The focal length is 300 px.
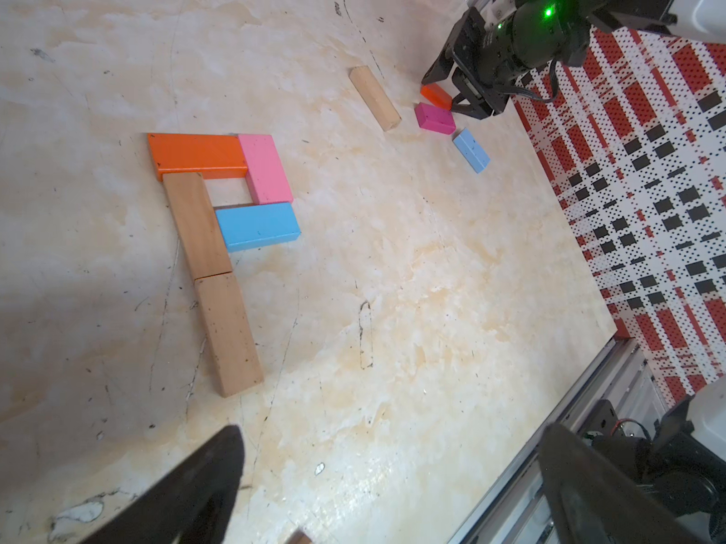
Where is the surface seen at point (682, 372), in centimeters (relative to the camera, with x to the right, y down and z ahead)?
(56.7, 16.8, 49.1)

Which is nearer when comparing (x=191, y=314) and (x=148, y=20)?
(x=191, y=314)

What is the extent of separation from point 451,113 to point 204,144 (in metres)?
0.337

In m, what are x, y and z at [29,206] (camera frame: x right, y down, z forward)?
(-0.195, -0.036, 0.200)

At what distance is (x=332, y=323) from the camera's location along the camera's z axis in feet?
0.871

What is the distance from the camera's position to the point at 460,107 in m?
0.423

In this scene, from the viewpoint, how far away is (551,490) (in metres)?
0.086

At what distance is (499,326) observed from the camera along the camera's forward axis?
366 mm

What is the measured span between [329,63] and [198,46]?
0.139 meters

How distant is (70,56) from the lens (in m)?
0.236

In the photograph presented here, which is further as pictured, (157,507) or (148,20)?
(148,20)

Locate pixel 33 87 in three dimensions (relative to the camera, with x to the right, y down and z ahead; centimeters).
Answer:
(-21.2, -11.3, 21.9)

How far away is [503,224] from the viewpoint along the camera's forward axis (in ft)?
1.440

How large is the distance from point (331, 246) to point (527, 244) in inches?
13.03

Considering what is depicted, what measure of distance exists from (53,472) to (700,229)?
767mm

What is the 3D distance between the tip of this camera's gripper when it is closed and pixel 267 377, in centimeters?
15.6

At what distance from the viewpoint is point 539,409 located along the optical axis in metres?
0.355

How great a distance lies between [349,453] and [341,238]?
0.171 m

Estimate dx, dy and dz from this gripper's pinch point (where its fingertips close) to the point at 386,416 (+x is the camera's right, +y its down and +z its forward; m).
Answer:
(0.012, 0.066, 0.166)

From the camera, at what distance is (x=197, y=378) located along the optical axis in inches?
8.29

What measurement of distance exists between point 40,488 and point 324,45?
424mm

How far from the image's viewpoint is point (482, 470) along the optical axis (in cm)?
29.0

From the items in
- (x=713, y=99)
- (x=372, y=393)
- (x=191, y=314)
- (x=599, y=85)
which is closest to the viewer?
(x=191, y=314)

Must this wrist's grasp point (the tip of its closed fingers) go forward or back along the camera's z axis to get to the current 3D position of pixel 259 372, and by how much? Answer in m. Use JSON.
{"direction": "forward", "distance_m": 0.119}

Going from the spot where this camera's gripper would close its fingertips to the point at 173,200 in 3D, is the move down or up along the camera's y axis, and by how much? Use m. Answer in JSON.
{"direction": "up", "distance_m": 0.096}

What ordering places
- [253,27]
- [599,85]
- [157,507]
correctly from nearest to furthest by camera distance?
[157,507], [253,27], [599,85]

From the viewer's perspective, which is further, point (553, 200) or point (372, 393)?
point (553, 200)
